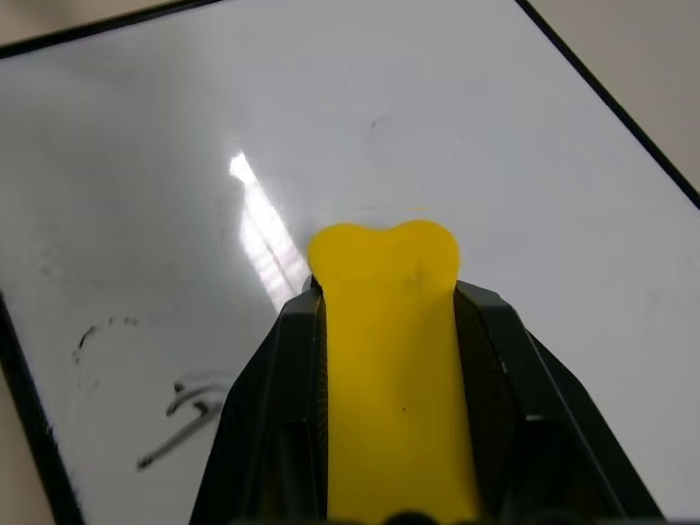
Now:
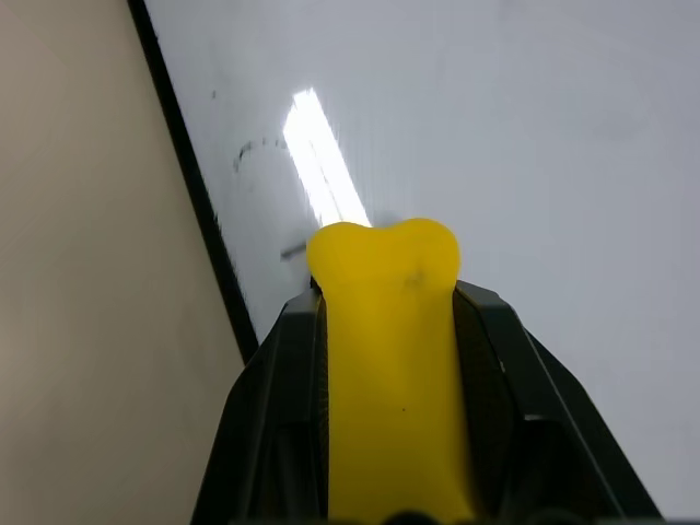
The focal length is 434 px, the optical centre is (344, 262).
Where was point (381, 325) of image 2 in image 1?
moved
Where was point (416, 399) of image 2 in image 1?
moved
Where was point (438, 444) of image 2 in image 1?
moved
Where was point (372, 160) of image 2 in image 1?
hidden
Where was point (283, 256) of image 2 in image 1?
hidden
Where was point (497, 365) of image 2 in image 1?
on the gripper
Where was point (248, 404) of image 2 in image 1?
on the gripper
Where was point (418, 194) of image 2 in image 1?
hidden
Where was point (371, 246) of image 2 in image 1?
moved
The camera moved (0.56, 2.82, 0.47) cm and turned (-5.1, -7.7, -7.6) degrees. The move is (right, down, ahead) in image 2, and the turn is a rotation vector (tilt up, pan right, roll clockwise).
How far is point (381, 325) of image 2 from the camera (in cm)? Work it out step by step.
Match in image 1: it moved, so can't triangulate
Depth ~ 8.9 cm
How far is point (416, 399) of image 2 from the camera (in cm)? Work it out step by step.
Match in image 1: it moved, so can't triangulate
Depth ~ 8.2 cm
